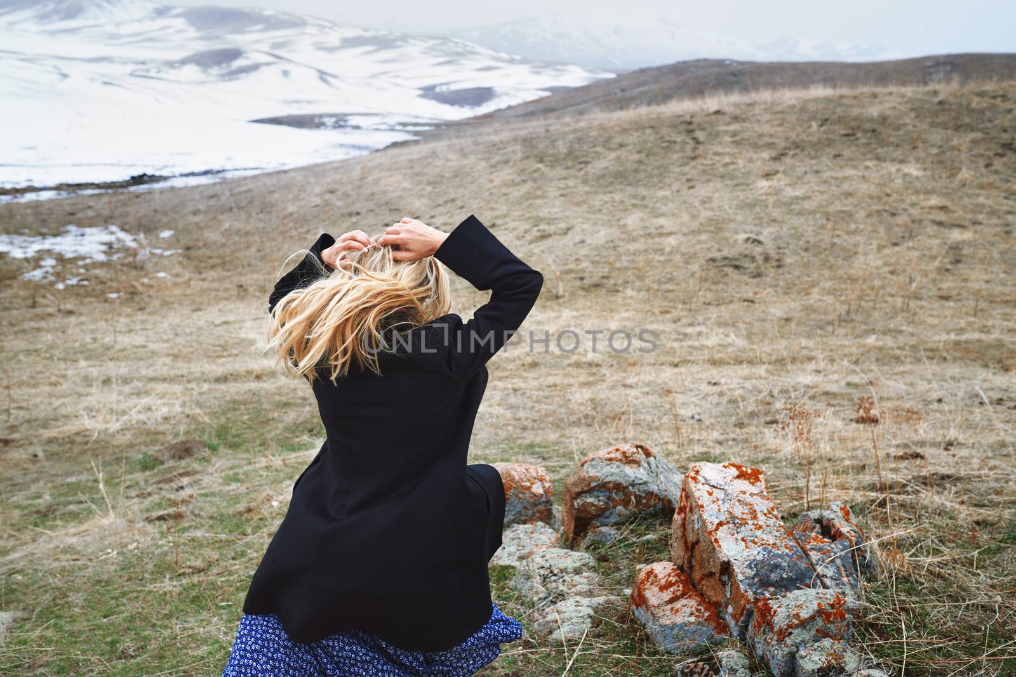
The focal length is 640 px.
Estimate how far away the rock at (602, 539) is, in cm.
373.8
